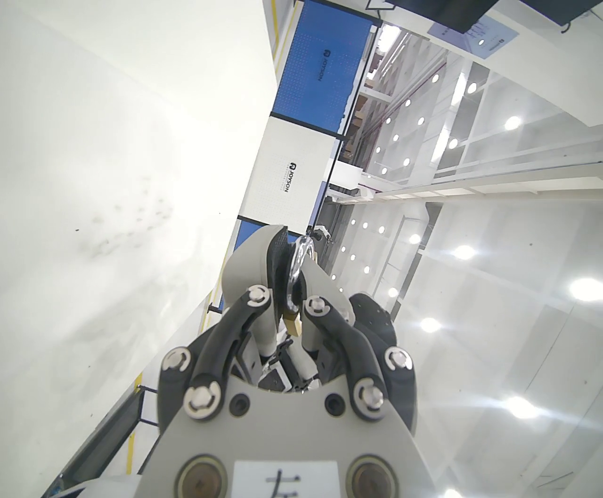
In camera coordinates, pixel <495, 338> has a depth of 207.4 in.
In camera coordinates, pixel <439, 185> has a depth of 253.4 in.
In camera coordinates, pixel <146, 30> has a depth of 5.5 in.
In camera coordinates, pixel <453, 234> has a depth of 267.3 in.
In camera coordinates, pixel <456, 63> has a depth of 232.9 in.
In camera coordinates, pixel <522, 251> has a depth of 195.1 in.
